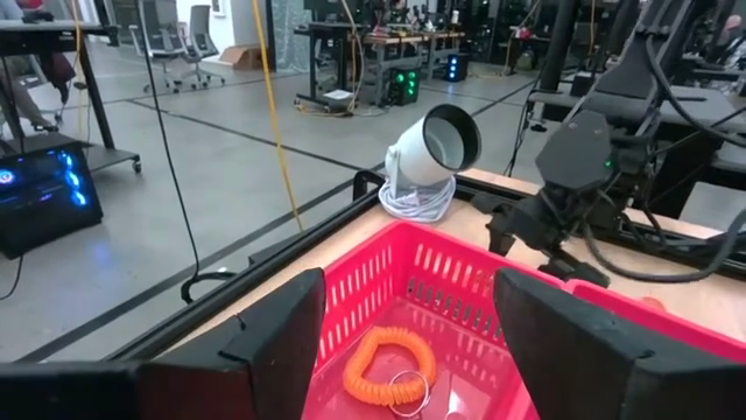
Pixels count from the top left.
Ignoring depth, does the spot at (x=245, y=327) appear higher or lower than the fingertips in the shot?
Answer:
lower
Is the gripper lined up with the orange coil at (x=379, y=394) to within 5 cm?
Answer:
no
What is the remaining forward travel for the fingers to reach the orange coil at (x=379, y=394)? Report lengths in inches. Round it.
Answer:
2 in
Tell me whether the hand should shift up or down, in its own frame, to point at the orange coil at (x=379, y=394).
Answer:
down
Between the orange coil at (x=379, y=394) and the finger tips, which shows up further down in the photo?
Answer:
the orange coil at (x=379, y=394)
